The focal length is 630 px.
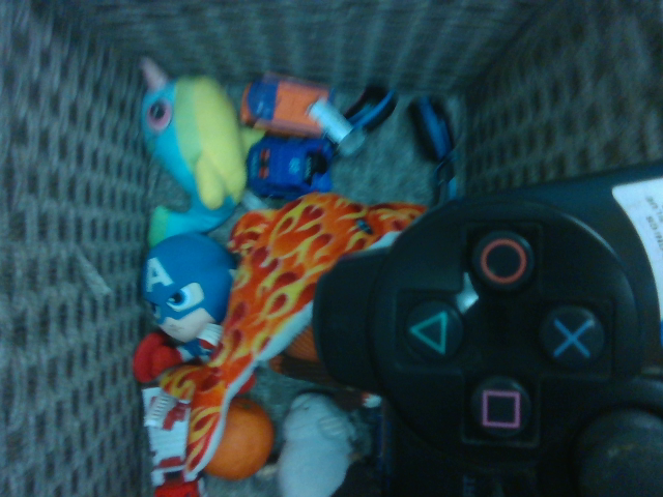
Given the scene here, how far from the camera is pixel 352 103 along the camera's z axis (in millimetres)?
515

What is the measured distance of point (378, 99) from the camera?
0.505m

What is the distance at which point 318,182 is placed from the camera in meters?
0.492

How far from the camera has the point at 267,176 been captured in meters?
0.487

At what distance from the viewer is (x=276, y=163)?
19.12 inches

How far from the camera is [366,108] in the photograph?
504mm

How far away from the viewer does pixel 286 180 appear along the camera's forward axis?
0.485 metres
